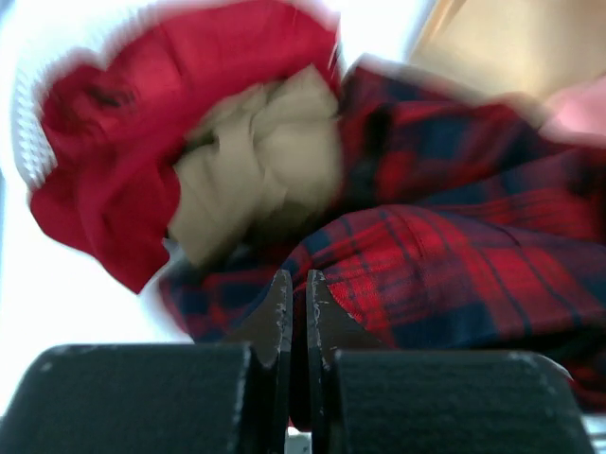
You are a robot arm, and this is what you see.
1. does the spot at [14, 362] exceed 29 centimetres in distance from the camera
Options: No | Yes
Yes
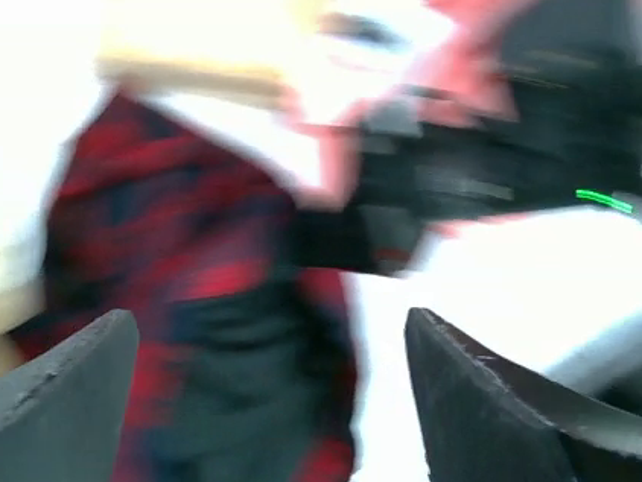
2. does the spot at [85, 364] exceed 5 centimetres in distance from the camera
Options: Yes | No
Yes
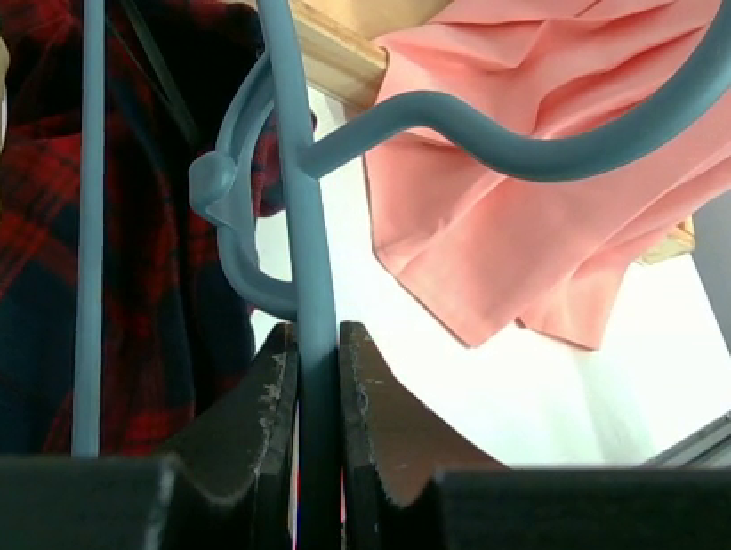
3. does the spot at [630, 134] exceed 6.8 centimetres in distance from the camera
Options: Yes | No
Yes
